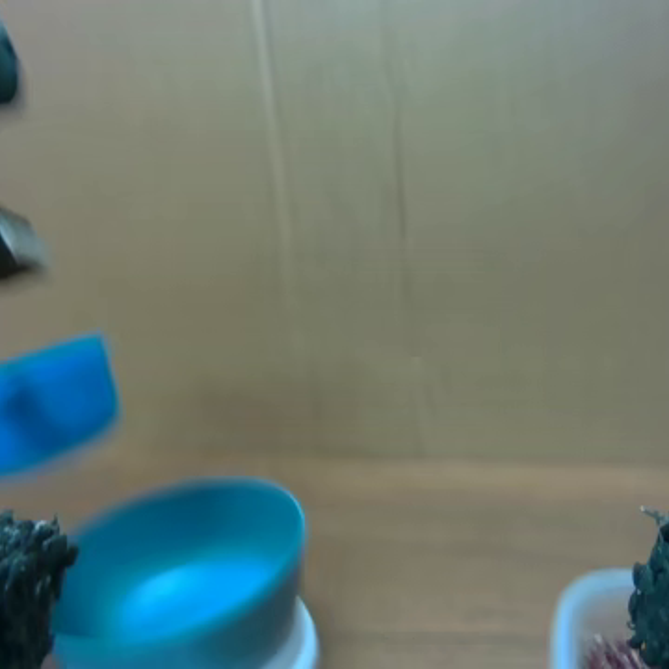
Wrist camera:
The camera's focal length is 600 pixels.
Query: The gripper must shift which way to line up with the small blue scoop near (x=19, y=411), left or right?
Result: Left
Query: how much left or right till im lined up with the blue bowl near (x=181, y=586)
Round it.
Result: 13 cm to the left
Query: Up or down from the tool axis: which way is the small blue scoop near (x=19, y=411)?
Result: Down
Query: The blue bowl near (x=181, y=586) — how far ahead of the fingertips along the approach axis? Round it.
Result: 24 cm
